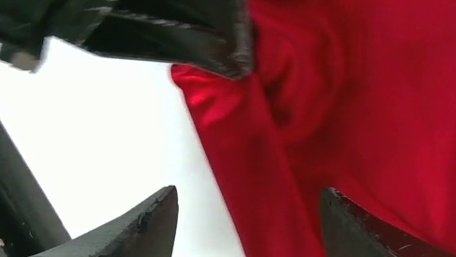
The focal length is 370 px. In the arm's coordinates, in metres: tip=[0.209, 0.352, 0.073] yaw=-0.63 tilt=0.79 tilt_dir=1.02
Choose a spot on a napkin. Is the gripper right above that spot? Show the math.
Napkin: pixel (415, 113)
Where the gripper would land: (251, 174)
Offset right in the picture: about 0.086 m
Offset up in the picture: about 0.031 m
Picture right, in the arm's axes = (cos(yaw), sin(yaw)) = (cos(-0.63), sin(-0.63)) = (0.808, -0.589)
Picture up, in the arm's axes = (-sin(yaw), cos(yaw)) = (0.589, 0.808)
Move = offset right * picture right + offset up * picture up = 0.086 * (0.808, -0.589) + 0.031 * (0.589, 0.808) = (0.088, -0.026) m
Target = tip + move = (0.209, 0.352) + (0.088, -0.026) = (0.297, 0.326) m
Distance to move = sqrt(0.088^2 + (-0.026)^2) = 0.092 m
Lined up (within 0.02 m)? 0.092 >= 0.02, so no
